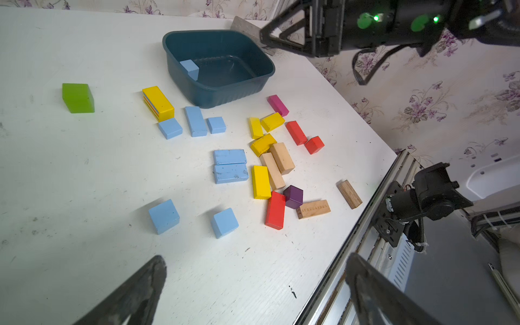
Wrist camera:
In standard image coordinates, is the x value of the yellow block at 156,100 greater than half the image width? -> No
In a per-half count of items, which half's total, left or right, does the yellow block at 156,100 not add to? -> Right
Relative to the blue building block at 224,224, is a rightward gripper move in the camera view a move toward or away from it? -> Away from
